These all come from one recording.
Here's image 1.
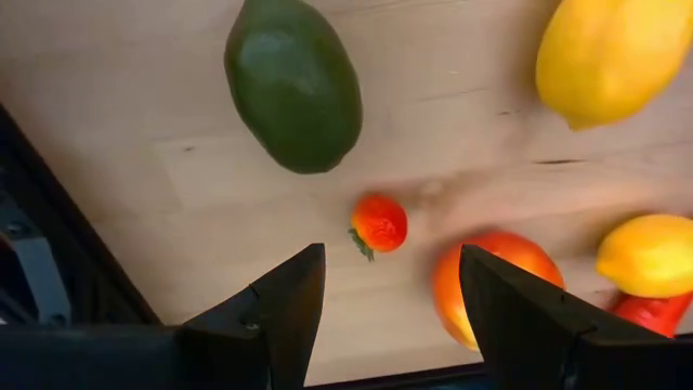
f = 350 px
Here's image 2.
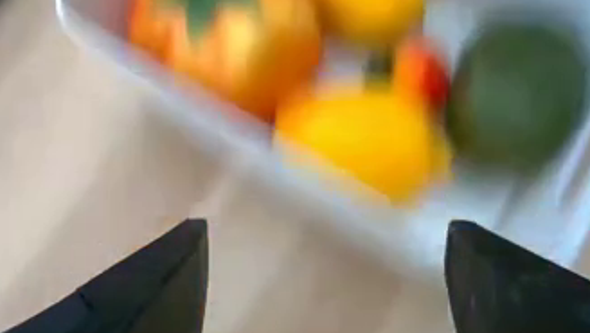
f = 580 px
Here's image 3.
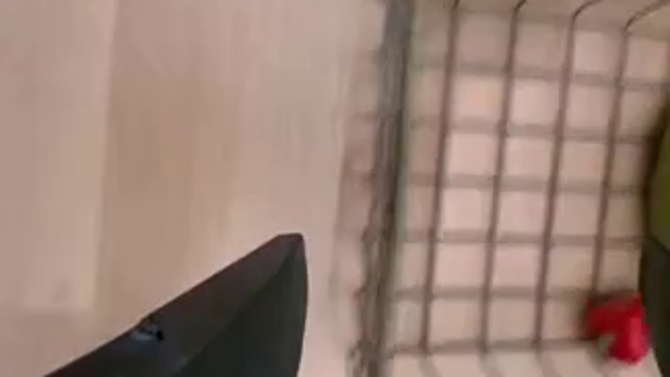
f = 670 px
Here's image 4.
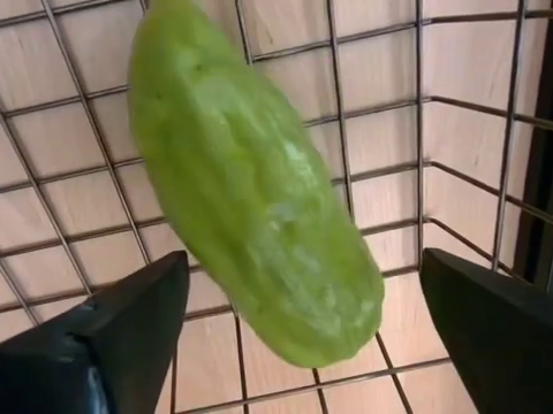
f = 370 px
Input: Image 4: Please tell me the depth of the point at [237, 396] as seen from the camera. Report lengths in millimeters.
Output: approx. 192 mm
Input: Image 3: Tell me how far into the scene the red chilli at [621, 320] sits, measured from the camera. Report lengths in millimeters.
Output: approx. 297 mm
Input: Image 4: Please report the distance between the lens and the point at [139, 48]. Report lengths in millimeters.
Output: approx. 93 mm
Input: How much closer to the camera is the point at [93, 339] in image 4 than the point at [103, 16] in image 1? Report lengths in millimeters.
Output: 94 mm
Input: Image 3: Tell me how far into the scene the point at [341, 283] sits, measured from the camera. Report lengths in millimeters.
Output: approx. 293 mm
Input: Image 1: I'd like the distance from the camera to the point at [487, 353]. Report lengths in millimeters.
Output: approx. 73 mm
